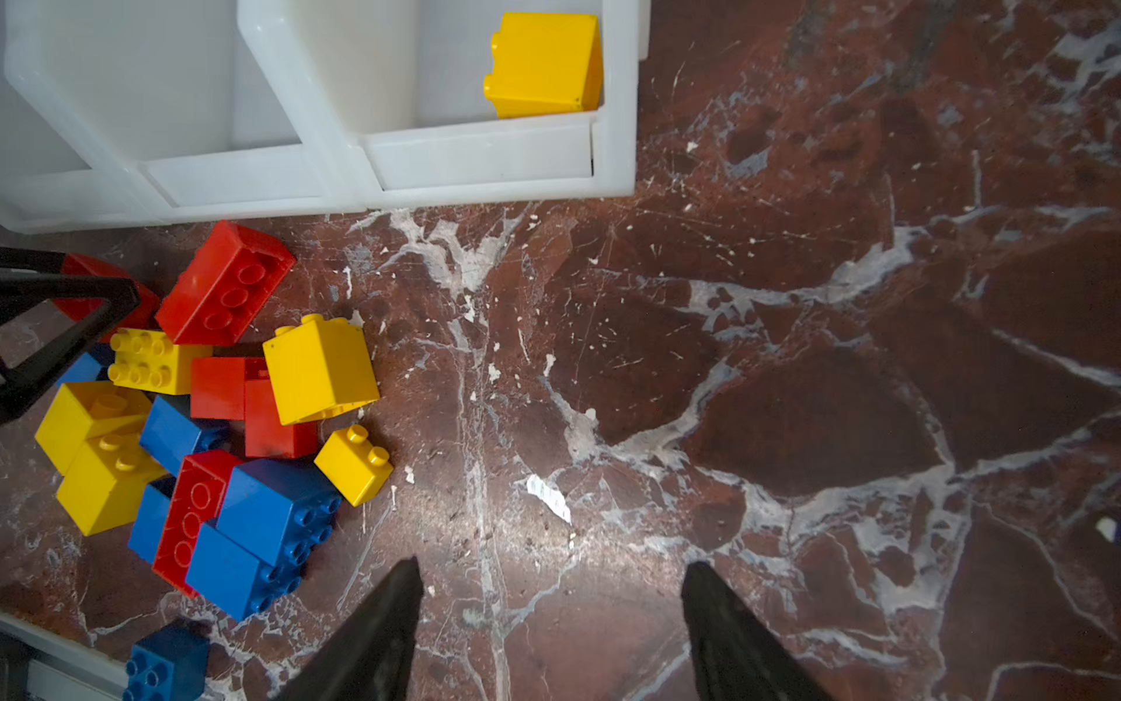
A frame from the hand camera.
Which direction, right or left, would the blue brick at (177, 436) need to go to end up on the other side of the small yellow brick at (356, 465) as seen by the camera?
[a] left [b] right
b
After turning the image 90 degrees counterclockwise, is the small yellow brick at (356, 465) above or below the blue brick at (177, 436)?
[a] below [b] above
b
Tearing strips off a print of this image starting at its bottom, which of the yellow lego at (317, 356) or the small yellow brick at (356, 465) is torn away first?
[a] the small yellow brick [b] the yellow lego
a
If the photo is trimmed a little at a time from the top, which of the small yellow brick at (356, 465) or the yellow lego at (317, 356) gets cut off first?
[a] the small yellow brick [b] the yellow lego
b
